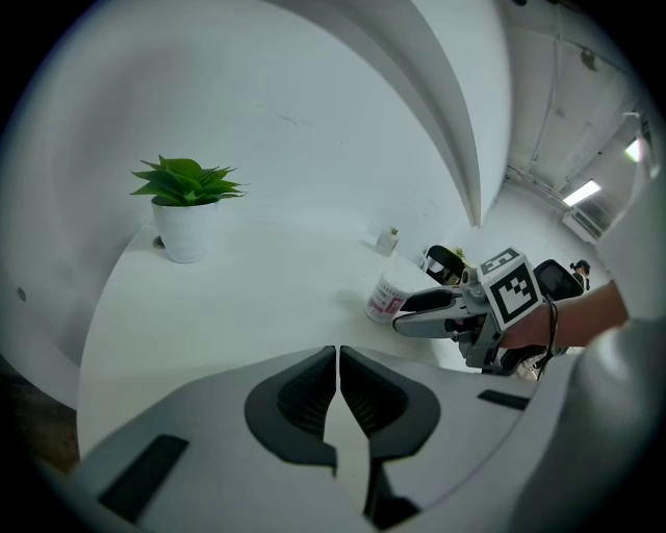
> What's the depth of point 416,335 in this frame?
(A) 19 centimetres (B) 11 centimetres (C) 6 centimetres (D) 3 centimetres
(A) 19 centimetres
> What's the depth of point 210,259 in this frame?
(A) 84 centimetres (B) 23 centimetres (C) 159 centimetres (D) 44 centimetres
(B) 23 centimetres
> What's the depth of point 468,199 in this frame?
(A) 77 centimetres (B) 152 centimetres
(B) 152 centimetres
> What's the depth of point 253,202 in this frame?
(A) 21 centimetres (B) 37 centimetres
(B) 37 centimetres
> What's the depth of point 237,323 in this frame?
(A) 17 centimetres (B) 31 centimetres
(A) 17 centimetres
> What's the depth of point 467,205 in this frame?
(A) 89 centimetres (B) 163 centimetres
(B) 163 centimetres
> So how far away from us is point 259,181 in this picture?
(A) 23 centimetres (B) 35 centimetres
(B) 35 centimetres
